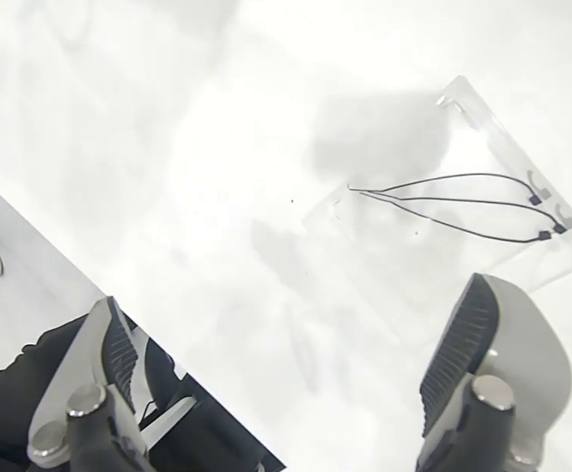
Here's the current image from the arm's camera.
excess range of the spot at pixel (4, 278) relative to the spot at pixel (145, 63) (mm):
1391
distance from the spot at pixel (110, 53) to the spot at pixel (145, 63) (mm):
31
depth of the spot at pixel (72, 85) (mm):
274
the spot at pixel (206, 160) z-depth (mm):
247
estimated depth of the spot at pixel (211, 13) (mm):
222
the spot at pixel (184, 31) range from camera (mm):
231
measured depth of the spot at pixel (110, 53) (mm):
255
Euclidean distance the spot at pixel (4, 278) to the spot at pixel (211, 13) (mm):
1978
